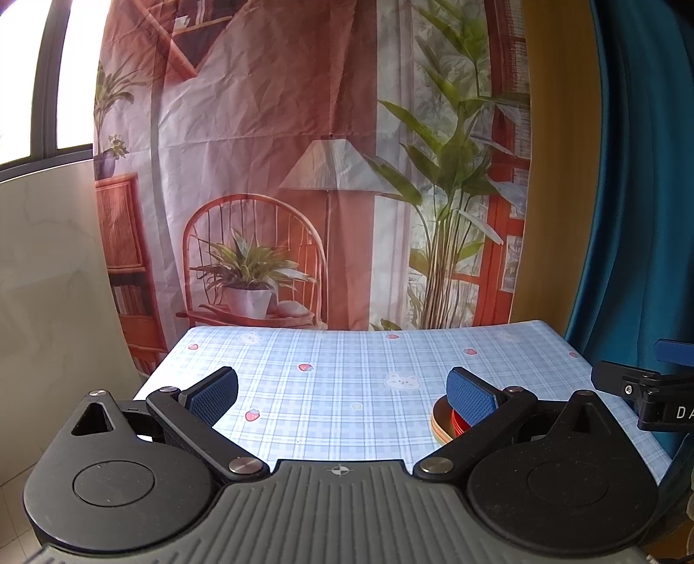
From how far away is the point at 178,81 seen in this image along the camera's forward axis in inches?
23.53

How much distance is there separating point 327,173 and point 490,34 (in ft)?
1.715

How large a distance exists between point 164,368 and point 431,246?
640 millimetres

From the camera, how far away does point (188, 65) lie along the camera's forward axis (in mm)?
580

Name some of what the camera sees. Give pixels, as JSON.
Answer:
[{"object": "red bowl", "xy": [457, 424]}]

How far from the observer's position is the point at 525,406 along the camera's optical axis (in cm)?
7.9

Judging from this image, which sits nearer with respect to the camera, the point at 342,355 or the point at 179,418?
the point at 179,418

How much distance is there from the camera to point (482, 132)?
61.1 centimetres

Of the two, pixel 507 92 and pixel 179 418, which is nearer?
pixel 179 418

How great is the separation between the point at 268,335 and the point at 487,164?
0.627m

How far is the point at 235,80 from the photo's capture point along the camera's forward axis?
1.969 feet

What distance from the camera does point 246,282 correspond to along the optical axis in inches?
31.71

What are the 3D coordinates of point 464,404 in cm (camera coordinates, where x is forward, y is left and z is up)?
(11.6, -4.9, -4.5)

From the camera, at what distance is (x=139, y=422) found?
0.083 m

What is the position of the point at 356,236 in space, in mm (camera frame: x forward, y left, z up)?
(742, -36, 121)

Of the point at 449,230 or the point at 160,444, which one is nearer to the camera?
the point at 160,444

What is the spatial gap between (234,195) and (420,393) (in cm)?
58.5

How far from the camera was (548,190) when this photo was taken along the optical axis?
64.3 cm
